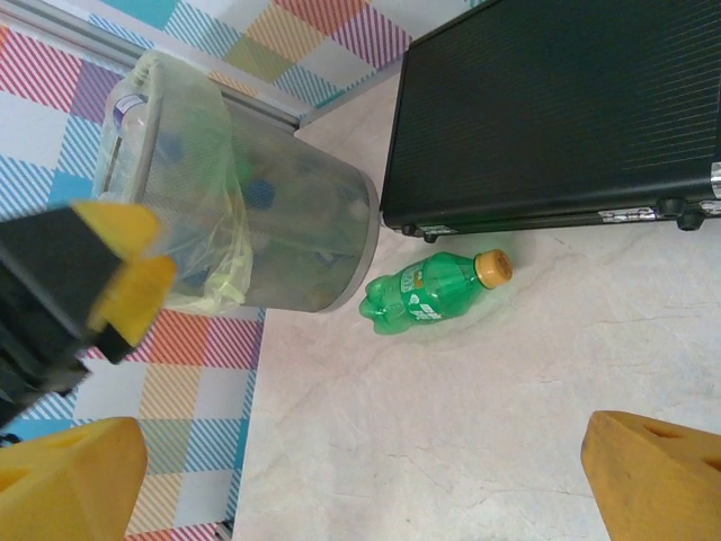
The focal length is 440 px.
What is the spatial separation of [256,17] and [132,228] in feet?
1.62

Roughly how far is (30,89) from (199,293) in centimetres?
43.6

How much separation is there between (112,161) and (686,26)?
601 mm

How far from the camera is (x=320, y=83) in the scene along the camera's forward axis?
2.341 ft

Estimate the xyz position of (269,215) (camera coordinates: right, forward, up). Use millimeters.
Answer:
(-88, 458, 58)

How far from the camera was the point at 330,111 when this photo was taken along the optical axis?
74.8 centimetres

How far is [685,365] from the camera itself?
281 mm

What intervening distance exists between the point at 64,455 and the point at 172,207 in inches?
13.80

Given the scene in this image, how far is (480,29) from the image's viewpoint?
0.39m

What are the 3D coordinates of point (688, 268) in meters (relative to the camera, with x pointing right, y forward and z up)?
(0.221, 0.290, 0.002)

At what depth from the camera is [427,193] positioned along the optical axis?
1.342 ft

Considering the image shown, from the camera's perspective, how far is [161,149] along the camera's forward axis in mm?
378

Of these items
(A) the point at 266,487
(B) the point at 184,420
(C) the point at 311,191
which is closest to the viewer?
(C) the point at 311,191

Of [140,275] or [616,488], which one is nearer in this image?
[616,488]

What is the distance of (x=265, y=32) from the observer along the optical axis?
2.001ft

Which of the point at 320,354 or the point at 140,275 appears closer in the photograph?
the point at 140,275

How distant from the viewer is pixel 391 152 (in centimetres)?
46.1
